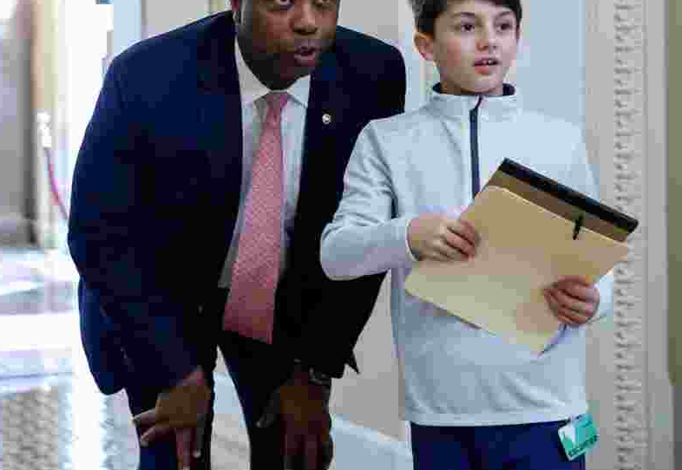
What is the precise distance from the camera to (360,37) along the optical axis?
3.02m

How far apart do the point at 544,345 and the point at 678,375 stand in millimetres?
1899

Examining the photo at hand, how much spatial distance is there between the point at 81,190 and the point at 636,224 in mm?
1005

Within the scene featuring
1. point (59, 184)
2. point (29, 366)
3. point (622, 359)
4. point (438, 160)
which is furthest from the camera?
point (59, 184)

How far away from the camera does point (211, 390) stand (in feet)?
9.83

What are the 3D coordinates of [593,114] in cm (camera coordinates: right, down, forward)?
(67, -32, 428)

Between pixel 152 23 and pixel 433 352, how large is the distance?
428 centimetres

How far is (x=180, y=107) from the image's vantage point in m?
2.83

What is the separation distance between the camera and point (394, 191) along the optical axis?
2.80 meters

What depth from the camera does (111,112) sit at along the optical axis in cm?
284

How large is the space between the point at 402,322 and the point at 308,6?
578 millimetres

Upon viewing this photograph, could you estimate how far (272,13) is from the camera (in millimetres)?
2692

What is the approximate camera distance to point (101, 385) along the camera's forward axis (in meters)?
3.14

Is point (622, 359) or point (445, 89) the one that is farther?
point (622, 359)

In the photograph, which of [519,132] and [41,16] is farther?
[41,16]

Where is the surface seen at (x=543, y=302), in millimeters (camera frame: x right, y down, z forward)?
(333, 110, 2653)

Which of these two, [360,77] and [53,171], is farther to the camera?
[53,171]

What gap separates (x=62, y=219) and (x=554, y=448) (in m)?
12.5

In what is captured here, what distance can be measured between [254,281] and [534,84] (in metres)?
1.71

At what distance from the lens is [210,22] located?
2964mm

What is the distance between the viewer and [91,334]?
3122mm

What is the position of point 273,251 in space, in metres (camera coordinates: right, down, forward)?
(-0.12, 0.03, 2.89)

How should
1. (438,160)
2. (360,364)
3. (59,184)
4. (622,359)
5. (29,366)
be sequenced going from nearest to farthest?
(438,160) → (622,359) → (360,364) → (29,366) → (59,184)
